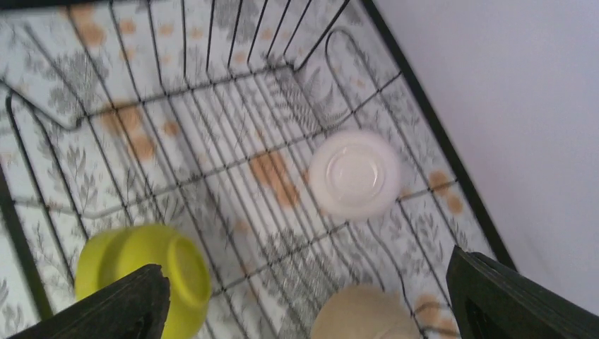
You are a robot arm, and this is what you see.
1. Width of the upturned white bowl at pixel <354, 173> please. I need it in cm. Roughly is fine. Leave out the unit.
10
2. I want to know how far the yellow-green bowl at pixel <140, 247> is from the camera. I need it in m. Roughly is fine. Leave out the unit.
0.21
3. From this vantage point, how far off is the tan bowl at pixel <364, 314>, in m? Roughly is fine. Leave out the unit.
0.28
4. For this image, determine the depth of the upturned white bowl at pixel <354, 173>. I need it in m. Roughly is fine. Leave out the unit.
0.31
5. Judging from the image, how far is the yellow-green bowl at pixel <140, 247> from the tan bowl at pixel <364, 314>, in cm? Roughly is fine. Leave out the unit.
20
